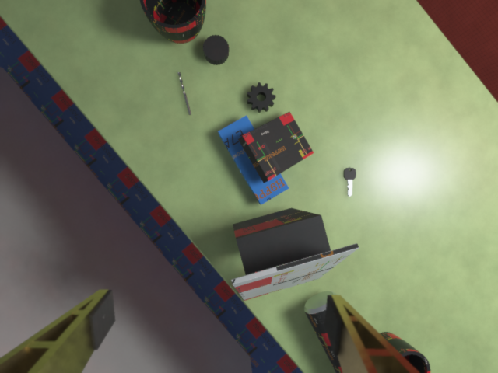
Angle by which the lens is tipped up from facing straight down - 4 deg
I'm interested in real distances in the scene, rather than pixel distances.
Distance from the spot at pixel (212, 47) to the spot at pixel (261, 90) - 95 millimeters
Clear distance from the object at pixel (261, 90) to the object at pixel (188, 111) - 86 millimeters
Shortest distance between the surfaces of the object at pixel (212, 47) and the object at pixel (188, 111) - 44 millimeters
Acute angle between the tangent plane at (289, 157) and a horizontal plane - 21 deg
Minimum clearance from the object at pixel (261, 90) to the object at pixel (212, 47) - 56 millimeters
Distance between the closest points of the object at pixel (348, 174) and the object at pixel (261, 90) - 148 millimeters
